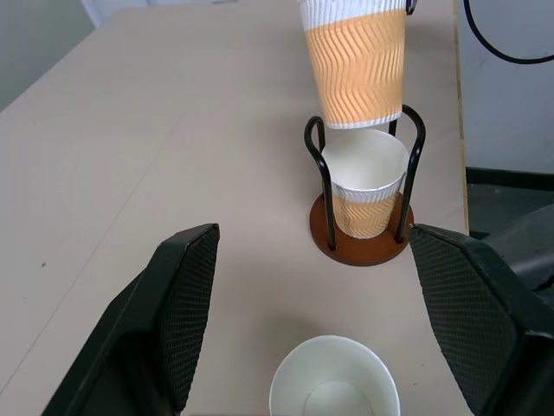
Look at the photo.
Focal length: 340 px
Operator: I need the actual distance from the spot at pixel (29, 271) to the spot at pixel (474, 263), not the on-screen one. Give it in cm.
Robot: Approx. 48cm
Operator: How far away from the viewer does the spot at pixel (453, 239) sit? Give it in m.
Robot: Approx. 0.08m
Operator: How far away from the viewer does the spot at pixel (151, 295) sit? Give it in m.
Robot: Approx. 0.06m
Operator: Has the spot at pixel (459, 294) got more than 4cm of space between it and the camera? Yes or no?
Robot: Yes
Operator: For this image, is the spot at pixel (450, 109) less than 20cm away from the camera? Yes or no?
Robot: No
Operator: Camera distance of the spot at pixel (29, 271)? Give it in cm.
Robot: Approx. 41cm
